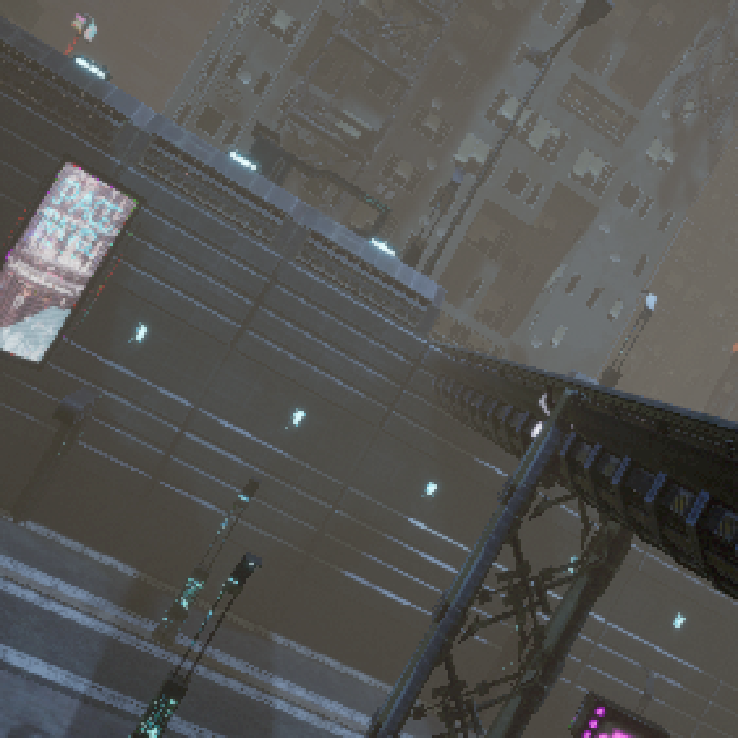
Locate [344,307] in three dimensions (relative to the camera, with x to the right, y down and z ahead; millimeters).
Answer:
(-713, -2223, 30480)

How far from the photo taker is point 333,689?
95.2 feet

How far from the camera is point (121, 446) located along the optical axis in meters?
30.1

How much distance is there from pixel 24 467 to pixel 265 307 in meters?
9.54

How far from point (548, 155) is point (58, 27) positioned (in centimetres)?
4677

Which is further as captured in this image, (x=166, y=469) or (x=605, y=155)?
(x=605, y=155)

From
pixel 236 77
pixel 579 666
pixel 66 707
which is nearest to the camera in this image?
pixel 66 707

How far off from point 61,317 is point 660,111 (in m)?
33.8

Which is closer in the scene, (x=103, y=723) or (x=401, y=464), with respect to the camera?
(x=103, y=723)

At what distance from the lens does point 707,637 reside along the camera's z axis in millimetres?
33569

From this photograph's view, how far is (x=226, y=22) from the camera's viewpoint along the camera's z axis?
45.8m

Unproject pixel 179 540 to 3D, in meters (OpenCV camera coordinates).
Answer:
(-6.45, 6.03, 30.76)

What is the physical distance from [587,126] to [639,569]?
25.1m

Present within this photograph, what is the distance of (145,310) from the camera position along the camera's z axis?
30.0 metres

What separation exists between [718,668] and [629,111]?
29.7 m

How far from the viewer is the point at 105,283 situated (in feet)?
97.6

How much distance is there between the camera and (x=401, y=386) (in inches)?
1228

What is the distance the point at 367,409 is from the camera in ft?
101

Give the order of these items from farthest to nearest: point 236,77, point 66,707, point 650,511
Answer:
point 236,77 > point 66,707 > point 650,511

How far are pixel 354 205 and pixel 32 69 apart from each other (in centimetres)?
1833

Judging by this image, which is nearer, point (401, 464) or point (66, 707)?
point (66, 707)

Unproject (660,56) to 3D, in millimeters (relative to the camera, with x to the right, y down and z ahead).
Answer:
(18314, -19531, 50090)

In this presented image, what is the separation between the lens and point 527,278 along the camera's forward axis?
50.5m
